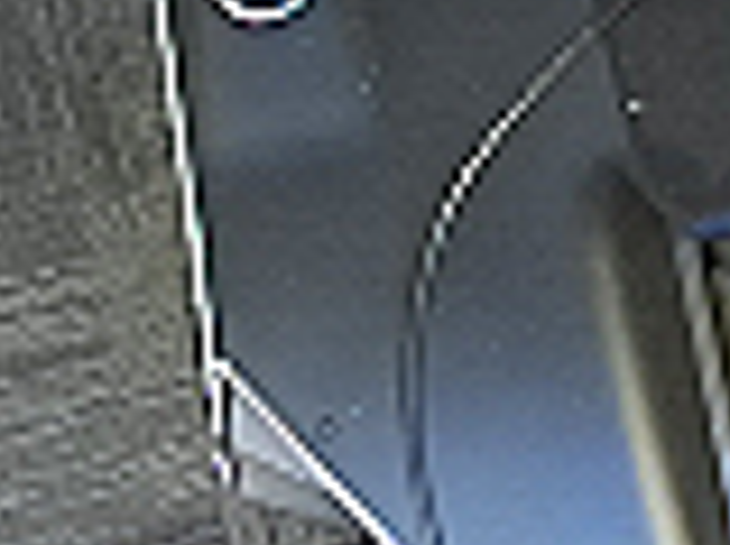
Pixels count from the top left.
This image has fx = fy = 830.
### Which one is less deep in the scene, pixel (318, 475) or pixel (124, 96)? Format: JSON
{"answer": "pixel (318, 475)"}

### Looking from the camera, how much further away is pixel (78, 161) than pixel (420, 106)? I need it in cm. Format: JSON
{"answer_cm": 27.4}

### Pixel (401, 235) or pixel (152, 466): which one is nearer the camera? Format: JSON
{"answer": "pixel (401, 235)"}

